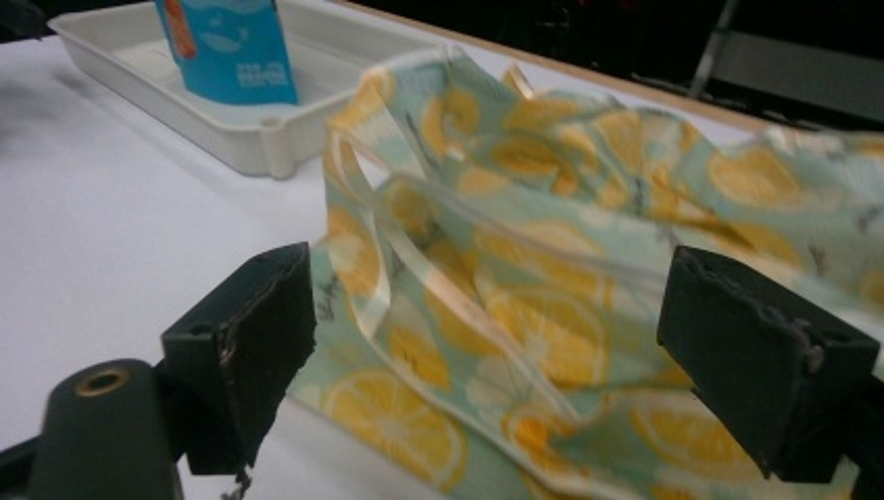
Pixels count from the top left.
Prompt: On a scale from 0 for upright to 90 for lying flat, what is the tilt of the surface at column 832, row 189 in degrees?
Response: about 55°

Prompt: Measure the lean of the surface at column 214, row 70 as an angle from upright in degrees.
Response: about 4°

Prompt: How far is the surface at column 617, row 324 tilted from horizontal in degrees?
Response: about 80°

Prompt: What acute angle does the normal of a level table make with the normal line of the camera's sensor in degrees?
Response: about 49°

